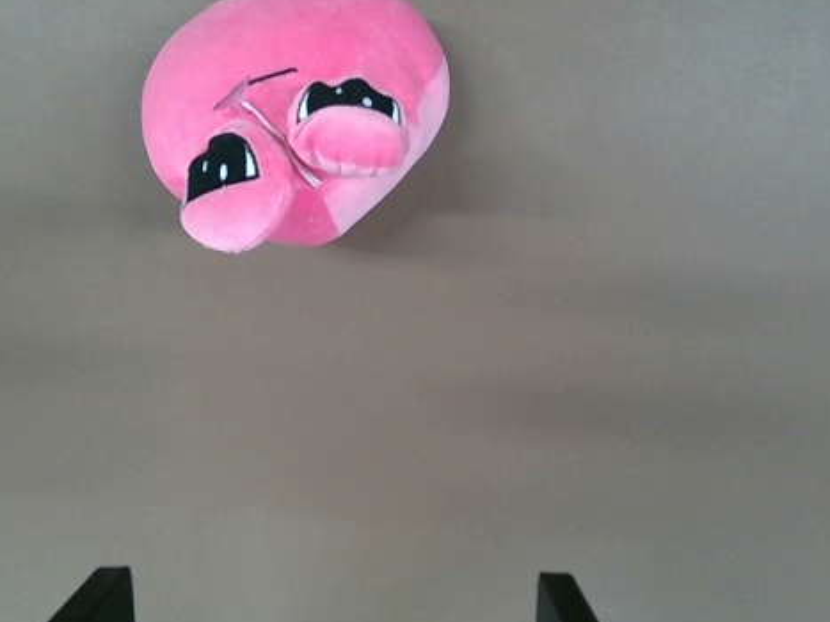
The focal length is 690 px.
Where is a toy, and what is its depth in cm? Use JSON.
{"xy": [295, 100], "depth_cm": 32.3}
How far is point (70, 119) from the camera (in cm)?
48.8
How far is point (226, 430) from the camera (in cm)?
57.2
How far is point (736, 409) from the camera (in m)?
0.576
